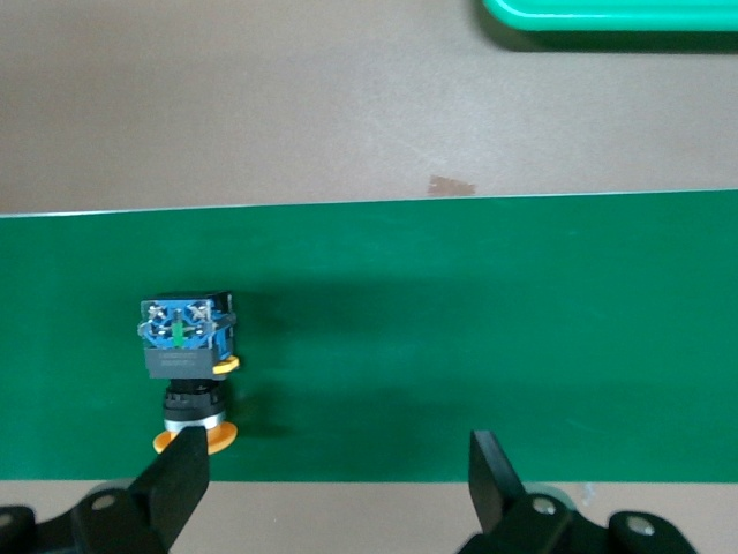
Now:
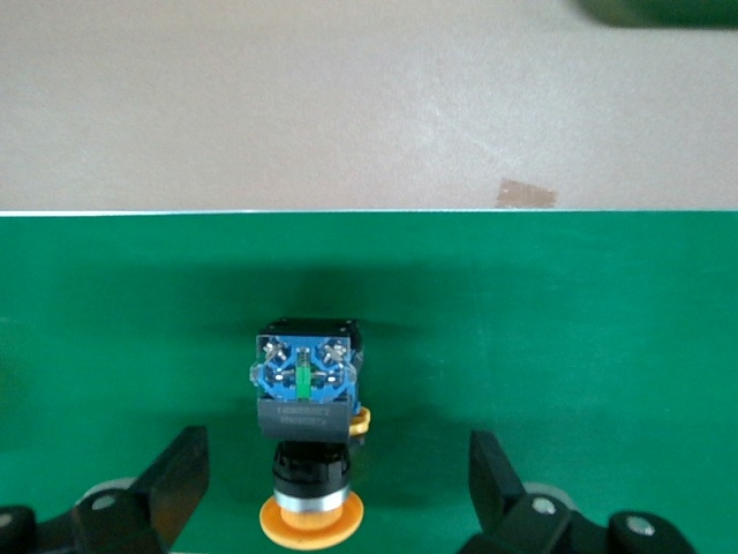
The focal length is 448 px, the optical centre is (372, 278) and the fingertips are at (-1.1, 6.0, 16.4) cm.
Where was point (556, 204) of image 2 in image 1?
[474, 194]
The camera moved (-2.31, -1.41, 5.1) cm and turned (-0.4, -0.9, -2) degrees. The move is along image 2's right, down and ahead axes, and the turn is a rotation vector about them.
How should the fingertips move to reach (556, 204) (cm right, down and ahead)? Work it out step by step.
Match in image 1: (474, 194)
Lens distortion: small
Corrected for the turn = (474, 194) rotated by (0.4, 0.9, 2) degrees = (485, 194)
Shift in x = 485 - 556 = -71 px
Pixels from centre = 485 - 372 = 113 px
Depth = (focal length × move right - pixels from centre × move ahead) / shift = (448 × (-2.31) - 113 × 5.1) / (-71) = (-1034.88 - 576.3) / (-71) = -1611.18 / (-71) = 22.7 cm
Right of the camera = (x - centre x) × depth / focal length = (556 - 372) × 22.7 / 448 = 9.3 cm
Down from the camera = (y - centre y) × depth / focal length = (204 - 278) × 22.7 / 448 = -3.7 cm
Offset = (right, down, depth) - fingertips = (9.3, -3.7, 22.7) - (-1.1, 6.0, 16.4) = (10.4, -9.7, 6.3) cm
Between the fingers? no
